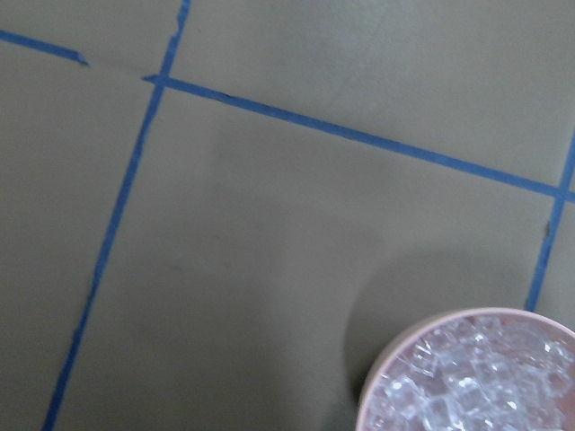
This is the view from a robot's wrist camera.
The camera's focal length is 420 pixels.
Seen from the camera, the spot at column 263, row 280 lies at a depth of 0.399 metres.
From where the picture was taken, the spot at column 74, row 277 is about 0.399 metres away.
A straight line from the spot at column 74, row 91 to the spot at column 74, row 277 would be 0.182 metres long.
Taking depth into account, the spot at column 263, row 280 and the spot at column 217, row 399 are 0.120 metres apart.
